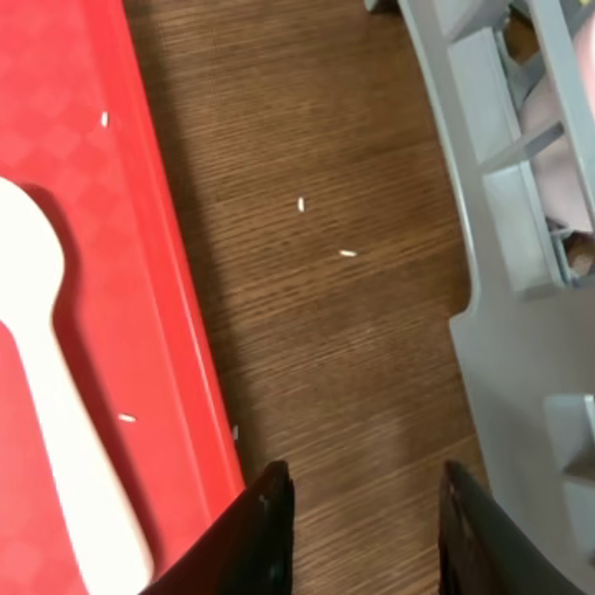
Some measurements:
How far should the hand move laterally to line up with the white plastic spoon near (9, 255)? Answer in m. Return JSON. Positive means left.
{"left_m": 0.130}
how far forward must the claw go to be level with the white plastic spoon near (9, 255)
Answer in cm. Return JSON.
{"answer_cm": 10.8}
